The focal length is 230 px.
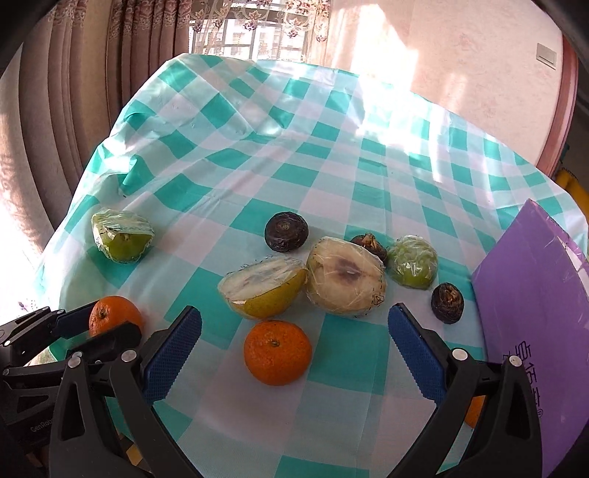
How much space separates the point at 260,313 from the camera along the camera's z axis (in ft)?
0.409

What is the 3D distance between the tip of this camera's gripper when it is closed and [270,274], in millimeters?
26

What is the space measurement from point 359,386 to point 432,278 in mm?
118

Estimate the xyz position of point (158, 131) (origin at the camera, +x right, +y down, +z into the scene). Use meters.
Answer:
(-0.241, -0.198, 0.309)

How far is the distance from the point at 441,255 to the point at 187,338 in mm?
270

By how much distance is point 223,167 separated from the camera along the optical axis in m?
0.308

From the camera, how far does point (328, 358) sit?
0.465ft

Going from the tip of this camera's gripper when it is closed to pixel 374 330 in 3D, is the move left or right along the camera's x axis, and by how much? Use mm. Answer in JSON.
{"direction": "right", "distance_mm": 60}

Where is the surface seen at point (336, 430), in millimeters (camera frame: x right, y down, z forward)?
(25, 116, 104)

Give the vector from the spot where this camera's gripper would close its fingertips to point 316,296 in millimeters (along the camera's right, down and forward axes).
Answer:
(12, -3, 15)

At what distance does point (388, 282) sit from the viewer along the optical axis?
0.195 meters

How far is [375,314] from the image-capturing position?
170 mm

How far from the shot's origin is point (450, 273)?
0.215m

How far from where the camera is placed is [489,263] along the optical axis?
0.176 metres

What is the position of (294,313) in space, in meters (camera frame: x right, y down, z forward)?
(-0.001, 0.052, 0.164)

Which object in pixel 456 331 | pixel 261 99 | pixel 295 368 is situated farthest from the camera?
pixel 261 99

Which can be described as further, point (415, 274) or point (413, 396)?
point (415, 274)

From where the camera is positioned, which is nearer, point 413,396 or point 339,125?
point 413,396

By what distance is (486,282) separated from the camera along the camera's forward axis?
172mm

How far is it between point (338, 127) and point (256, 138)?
20.3cm

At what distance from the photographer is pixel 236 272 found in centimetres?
15.5

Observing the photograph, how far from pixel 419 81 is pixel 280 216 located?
3.529ft

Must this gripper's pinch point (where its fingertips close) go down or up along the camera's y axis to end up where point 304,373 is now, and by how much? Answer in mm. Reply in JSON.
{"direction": "down", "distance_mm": 49}

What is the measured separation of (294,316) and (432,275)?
0.425ft

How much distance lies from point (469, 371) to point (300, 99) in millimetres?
589

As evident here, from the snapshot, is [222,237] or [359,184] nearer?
[222,237]

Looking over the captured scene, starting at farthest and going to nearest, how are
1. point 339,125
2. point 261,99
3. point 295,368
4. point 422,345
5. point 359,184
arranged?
point 339,125, point 261,99, point 359,184, point 295,368, point 422,345
